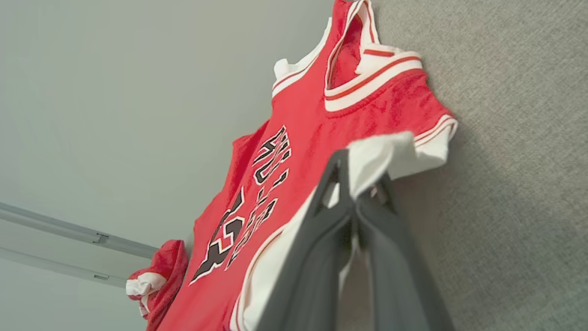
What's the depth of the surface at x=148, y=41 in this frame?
roughly 80.1 centimetres

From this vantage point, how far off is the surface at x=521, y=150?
roughly 15.1 centimetres

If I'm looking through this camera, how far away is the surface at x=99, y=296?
roughly 110.5 centimetres

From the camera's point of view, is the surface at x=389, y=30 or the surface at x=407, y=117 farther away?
the surface at x=389, y=30

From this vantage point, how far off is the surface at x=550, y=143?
roughly 14.0 centimetres

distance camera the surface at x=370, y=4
roughly 32.6 centimetres

